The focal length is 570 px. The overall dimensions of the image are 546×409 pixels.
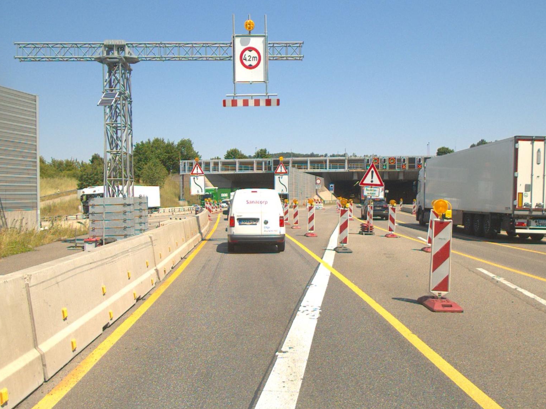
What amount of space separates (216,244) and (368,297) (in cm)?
1135

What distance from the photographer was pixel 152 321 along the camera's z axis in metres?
7.40

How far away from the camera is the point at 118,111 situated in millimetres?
20129

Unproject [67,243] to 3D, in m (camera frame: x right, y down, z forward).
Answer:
(-7.58, 1.37, 21.19)

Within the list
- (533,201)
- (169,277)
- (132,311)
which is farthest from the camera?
(533,201)

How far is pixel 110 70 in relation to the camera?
20.1 metres

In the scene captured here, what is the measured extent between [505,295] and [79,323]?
22.1 ft

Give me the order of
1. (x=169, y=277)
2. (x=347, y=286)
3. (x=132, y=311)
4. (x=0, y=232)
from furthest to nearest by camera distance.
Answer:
(x=0, y=232) > (x=169, y=277) > (x=347, y=286) > (x=132, y=311)

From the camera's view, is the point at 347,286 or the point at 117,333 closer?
the point at 117,333

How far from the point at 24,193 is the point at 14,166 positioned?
4.06 feet

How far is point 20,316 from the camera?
15.1ft

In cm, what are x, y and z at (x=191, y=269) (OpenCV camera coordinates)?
(-182, 140, 1290)

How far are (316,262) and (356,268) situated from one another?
143 cm

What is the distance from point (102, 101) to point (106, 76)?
236 centimetres

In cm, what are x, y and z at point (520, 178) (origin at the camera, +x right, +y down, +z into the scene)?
(940, -95, 2170)

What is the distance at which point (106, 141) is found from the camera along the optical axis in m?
19.2

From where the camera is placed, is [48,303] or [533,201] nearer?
[48,303]

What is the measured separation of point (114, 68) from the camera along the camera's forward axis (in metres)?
20.2

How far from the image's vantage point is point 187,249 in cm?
1628

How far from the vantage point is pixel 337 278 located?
11228mm

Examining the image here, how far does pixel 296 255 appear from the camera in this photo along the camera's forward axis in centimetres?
1605

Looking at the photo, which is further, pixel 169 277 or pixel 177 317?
pixel 169 277

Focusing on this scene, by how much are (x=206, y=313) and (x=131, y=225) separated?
11153 mm
